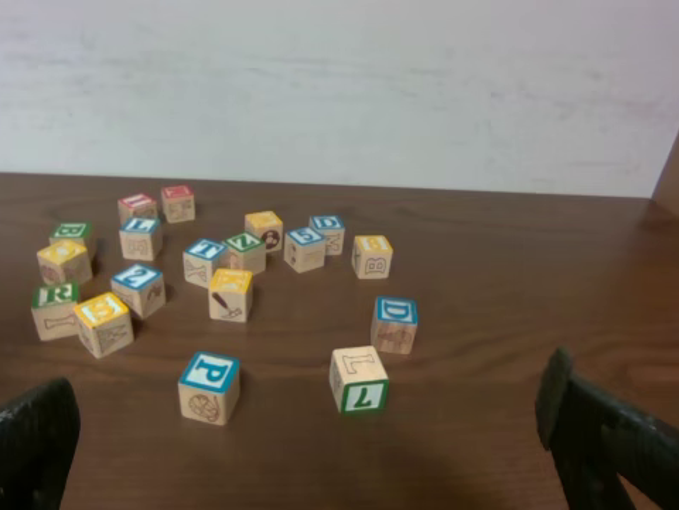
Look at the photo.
Q: Distance of the point at (65,446) from the lens?
(A) 134 millimeters (B) 33 millimeters (C) 53 millimeters (D) 84 millimeters
A: D
Q: Can you tell how far the point at (91,207) is from the camera?
(A) 508 millimeters (B) 918 millimeters (C) 1660 millimeters (D) 281 millimeters
A: A
Q: For the point at (275,91) and the point at (666,388), which is farther from the camera?
(A) the point at (666,388) (B) the point at (275,91)
A: B
Q: What's the z-distance of the point at (341,486) from the camera?
(A) 539 millimeters (B) 257 millimeters (C) 372 millimeters
A: B
